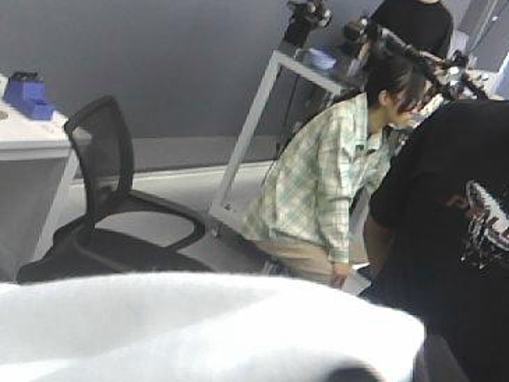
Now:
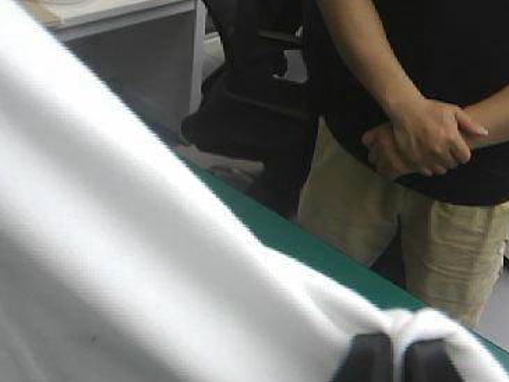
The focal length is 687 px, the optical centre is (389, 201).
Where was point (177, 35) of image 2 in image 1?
[40, 180]
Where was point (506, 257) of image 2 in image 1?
out of view
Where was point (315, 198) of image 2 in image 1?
hidden
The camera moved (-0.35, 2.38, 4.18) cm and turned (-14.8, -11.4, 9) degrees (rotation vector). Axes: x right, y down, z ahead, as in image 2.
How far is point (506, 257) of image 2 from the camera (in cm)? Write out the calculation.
Match in image 1: out of view, so can't triangulate
Estimated depth: about 234.1 cm
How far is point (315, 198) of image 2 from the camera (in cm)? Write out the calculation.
Match in image 1: hidden, so can't triangulate
Estimated depth: about 124.9 cm
